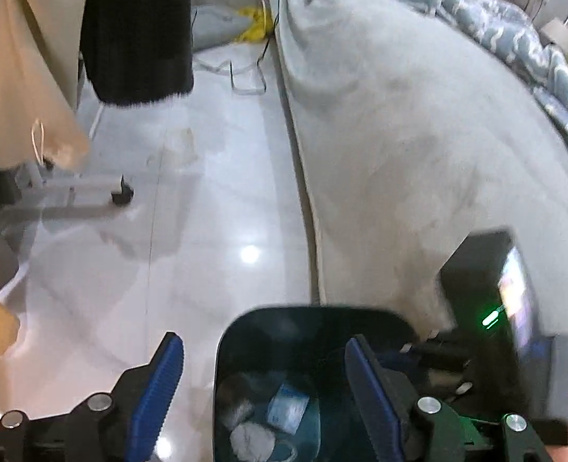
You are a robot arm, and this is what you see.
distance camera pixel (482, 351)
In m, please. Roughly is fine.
0.12m
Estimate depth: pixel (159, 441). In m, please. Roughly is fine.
0.41m
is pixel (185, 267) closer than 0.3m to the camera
No
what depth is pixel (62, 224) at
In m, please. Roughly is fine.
0.56m
